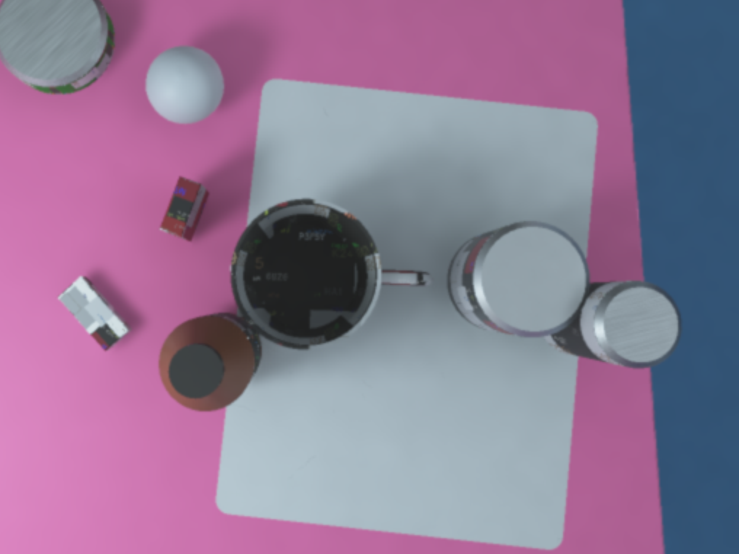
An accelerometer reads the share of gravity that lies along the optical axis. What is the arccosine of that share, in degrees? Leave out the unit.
5
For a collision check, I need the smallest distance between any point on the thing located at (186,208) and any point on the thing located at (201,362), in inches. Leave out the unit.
2.2
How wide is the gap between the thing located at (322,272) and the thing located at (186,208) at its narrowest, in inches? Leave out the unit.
1.6
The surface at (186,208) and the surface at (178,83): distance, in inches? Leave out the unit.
3.5
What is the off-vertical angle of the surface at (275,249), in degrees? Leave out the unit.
90
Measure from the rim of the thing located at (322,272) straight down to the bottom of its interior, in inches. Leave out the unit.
3.2
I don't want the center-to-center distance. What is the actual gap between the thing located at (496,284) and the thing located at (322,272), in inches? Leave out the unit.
0.7
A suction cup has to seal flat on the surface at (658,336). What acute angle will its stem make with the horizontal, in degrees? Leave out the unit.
90
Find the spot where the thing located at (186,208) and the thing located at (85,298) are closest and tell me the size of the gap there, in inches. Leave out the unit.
2.7
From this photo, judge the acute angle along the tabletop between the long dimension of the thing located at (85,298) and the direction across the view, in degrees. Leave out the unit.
48
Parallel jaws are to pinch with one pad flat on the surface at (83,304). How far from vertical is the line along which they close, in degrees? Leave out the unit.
0
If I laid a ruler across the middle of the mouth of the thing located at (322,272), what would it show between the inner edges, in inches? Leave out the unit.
3.7
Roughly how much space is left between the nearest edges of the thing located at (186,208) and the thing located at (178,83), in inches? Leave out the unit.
1.7
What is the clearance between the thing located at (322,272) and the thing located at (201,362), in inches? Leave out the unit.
0.2
